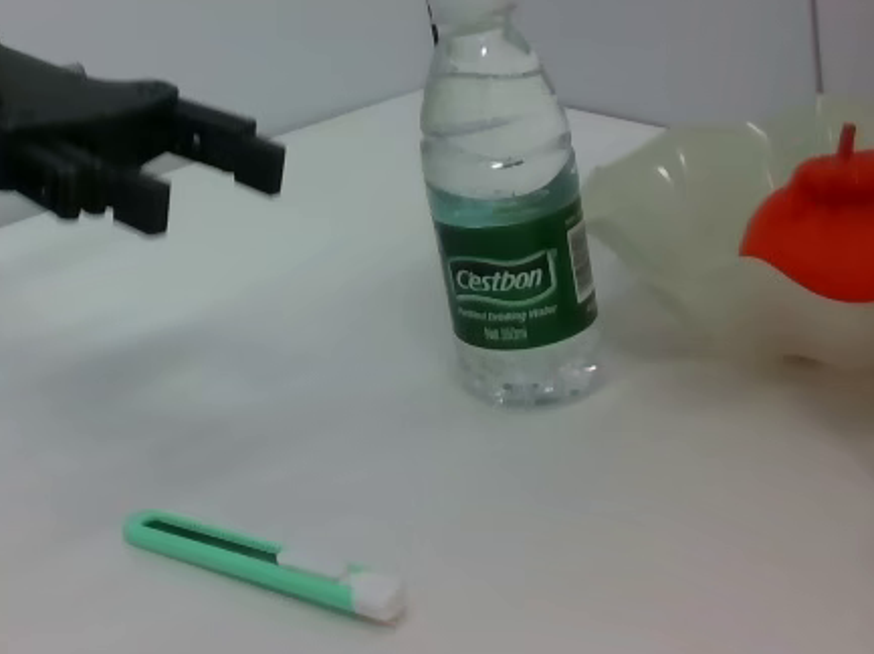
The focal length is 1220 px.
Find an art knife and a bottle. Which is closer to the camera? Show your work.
Art knife: pixel (263, 568), depth ~ 41.6 cm
Bottle: pixel (509, 225), depth ~ 46.9 cm
Comparison: 41.6 < 46.9
Closer to the camera: art knife
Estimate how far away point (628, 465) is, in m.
0.45
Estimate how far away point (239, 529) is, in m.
0.46
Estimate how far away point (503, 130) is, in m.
0.46
